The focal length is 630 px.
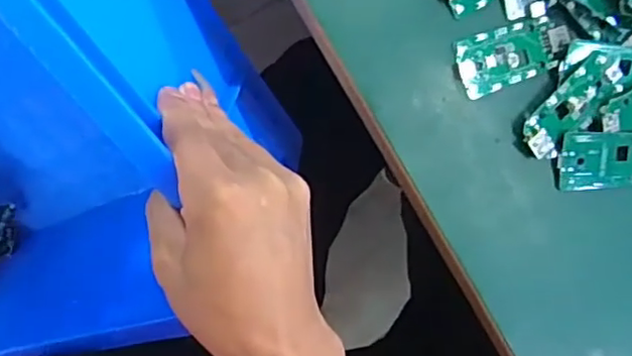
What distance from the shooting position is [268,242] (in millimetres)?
278

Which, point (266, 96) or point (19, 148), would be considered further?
point (19, 148)

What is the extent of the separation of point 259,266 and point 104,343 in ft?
0.613

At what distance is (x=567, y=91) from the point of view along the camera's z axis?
1.150ft

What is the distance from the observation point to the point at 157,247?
29.8 centimetres

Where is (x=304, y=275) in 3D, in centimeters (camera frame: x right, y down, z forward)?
(-0.6, 4.7, 30.6)

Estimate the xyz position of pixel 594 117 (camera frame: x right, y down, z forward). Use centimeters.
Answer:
(15.0, -3.3, 35.9)

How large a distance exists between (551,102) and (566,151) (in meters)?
0.030

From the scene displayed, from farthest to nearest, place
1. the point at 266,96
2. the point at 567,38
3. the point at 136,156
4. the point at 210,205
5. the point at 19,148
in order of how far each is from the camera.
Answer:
1. the point at 19,148
2. the point at 266,96
3. the point at 567,38
4. the point at 136,156
5. the point at 210,205

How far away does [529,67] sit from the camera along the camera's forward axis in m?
0.352

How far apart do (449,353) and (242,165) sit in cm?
40.5

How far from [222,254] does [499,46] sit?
0.190m

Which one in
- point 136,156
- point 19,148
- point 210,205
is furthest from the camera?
point 19,148

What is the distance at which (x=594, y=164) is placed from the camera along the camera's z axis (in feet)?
1.192

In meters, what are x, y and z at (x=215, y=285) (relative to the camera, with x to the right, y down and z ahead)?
(-0.045, 0.048, 0.276)

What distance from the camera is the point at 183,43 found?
35.8cm

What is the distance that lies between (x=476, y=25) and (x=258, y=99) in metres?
0.143

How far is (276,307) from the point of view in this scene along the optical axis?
11.25 inches

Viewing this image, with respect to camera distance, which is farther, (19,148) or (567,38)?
(19,148)

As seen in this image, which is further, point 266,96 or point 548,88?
point 266,96

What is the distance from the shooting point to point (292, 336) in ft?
0.964

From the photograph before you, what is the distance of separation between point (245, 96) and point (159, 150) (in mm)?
126

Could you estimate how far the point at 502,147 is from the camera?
1.164ft
